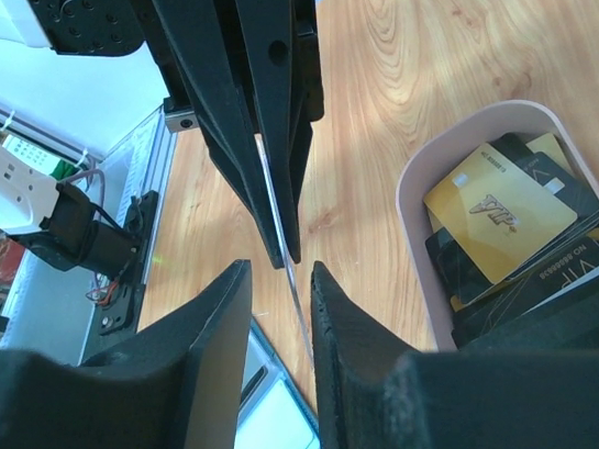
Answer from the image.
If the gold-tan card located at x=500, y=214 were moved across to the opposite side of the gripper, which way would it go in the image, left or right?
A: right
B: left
B
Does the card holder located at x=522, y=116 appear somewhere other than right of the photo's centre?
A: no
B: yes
A
